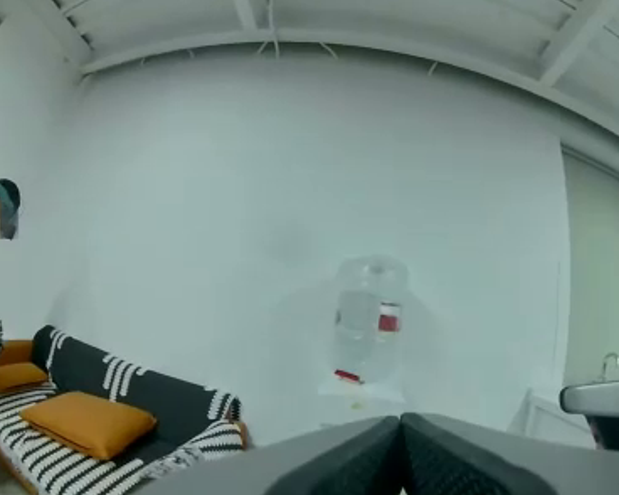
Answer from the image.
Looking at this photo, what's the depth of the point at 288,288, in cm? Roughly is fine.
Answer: 118 cm
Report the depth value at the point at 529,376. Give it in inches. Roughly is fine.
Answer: 33 in
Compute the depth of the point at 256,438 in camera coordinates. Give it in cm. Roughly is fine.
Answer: 103 cm
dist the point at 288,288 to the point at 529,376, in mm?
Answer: 1292 mm
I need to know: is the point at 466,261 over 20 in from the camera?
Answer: yes
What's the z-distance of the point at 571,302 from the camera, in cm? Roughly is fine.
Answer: 96 cm
